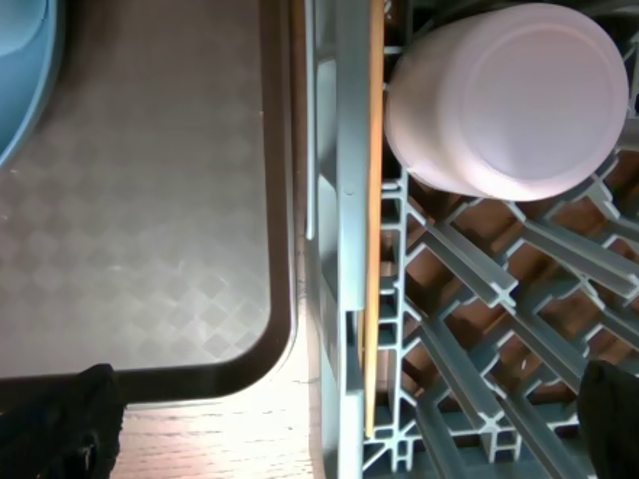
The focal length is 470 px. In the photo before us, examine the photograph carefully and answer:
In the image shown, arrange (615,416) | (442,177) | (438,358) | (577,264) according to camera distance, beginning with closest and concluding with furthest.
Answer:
(615,416) → (442,177) → (577,264) → (438,358)

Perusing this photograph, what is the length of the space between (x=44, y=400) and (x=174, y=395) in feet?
0.60

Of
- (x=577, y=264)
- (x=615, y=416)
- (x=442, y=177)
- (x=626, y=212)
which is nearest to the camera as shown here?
(x=615, y=416)

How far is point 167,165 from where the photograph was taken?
22.9 centimetres

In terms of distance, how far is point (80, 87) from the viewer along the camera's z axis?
216 mm

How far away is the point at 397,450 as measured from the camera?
27.4cm

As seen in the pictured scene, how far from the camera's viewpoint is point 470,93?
0.13 meters

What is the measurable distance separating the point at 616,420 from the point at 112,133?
0.728 feet

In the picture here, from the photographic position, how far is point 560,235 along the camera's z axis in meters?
0.22

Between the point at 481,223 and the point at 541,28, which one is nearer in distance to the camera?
the point at 541,28

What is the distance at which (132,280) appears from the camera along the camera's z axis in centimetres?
24.4

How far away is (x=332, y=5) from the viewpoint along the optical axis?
0.423ft

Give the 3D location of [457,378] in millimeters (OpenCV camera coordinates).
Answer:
(60, 60, 203)

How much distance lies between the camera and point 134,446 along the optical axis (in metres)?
0.28

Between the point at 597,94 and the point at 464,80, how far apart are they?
38mm

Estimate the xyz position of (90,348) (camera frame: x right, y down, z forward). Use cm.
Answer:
(-12.1, 5.7, 25.4)

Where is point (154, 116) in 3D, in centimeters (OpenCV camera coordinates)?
(-7.7, -5.8, 22.2)

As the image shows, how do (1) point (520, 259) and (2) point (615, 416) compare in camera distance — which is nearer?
(2) point (615, 416)

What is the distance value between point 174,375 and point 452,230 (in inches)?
6.58

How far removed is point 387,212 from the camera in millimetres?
233

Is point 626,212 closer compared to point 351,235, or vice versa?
point 351,235

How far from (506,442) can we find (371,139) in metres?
0.23

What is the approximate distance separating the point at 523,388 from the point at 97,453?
24.0cm
